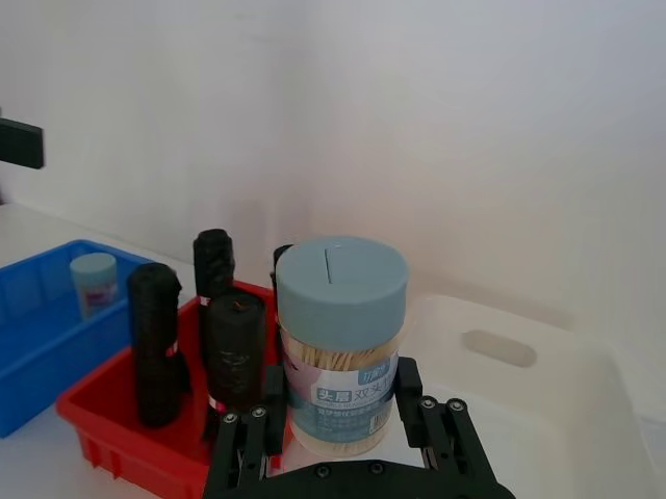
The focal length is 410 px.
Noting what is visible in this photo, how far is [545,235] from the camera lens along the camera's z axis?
1.446ft

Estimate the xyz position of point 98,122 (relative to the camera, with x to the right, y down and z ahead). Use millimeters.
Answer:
(-366, -201, 638)

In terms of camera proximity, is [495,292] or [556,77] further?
[495,292]

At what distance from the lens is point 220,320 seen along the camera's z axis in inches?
11.80

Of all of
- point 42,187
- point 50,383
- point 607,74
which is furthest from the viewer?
point 42,187

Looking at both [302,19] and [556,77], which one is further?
[302,19]

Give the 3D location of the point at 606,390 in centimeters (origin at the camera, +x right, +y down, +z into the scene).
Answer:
(24.8, 12.7, 36.7)

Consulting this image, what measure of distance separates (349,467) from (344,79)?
43.8 centimetres

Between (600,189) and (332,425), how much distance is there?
0.392 meters

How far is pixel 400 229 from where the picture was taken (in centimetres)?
50.9

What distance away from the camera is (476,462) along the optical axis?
4.84 inches

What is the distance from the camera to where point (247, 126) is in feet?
1.770

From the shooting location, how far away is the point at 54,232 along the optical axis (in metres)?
0.717

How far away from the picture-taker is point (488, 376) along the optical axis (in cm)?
45.6

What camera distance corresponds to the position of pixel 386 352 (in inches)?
5.31

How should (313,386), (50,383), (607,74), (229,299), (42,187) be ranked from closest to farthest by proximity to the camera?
(313,386) → (229,299) → (607,74) → (50,383) → (42,187)

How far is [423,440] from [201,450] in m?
0.311

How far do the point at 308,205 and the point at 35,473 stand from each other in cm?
38.9

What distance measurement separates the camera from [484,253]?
0.476m

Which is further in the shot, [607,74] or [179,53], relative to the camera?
[179,53]

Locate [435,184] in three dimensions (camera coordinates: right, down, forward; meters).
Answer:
(0.119, -0.075, 0.469)

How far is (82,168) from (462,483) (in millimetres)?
771

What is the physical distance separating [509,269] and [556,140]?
149 mm
